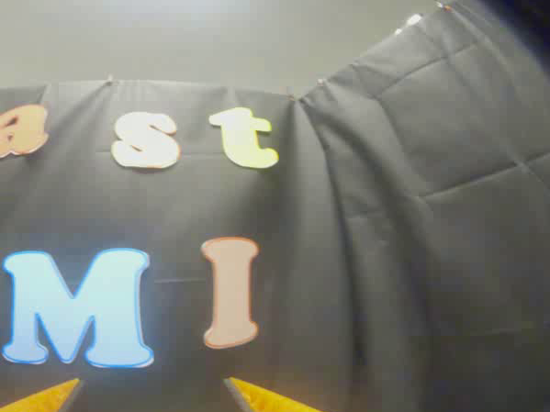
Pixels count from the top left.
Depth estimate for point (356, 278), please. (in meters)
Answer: Approx. 0.805 m
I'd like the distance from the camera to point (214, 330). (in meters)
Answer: Approx. 0.629 m
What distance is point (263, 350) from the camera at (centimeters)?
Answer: Approx. 69.3 cm
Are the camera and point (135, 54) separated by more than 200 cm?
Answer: No
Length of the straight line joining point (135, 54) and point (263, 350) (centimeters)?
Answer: Approx. 145.7 cm
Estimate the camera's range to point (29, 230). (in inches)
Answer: Approx. 19.6 in
